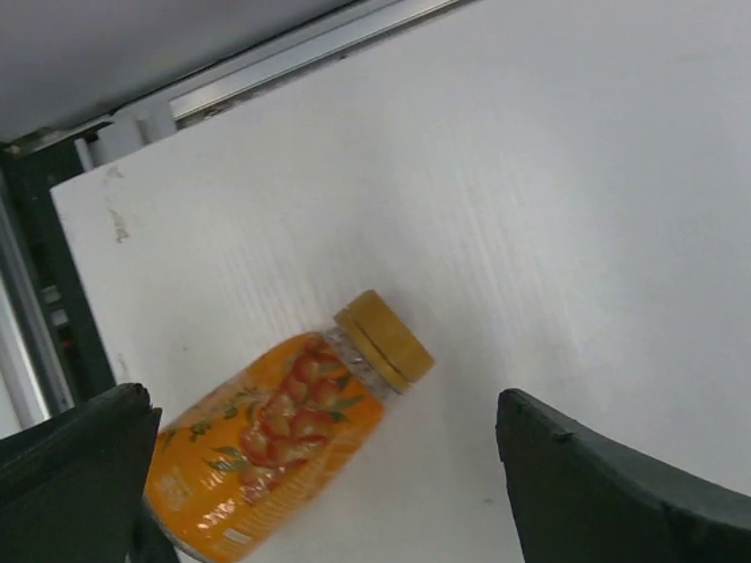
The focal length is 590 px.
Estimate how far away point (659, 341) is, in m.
0.240
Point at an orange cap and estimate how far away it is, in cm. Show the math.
Location: (398, 357)
Opposite edges: (350, 302), (418, 379)
Apparent size = √((418 − 350)² + (379 − 302)²) = 103 px
Physical size ≈ 3.9 cm
Distance = focal length × physical size / apparent size = 590 × 3.9 / 103 = 22.3 cm
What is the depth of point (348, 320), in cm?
22.2
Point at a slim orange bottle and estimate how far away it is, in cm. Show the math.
Location: (251, 452)
Opposite edges: (163, 527), (401, 323)
Apparent size = √((401 − 163)² + (527 − 323)²) = 313 px
Physical size ≈ 11.5 cm
Distance = focal length × physical size / apparent size = 590 × 11.5 / 313 = 21.7 cm
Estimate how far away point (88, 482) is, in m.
0.111
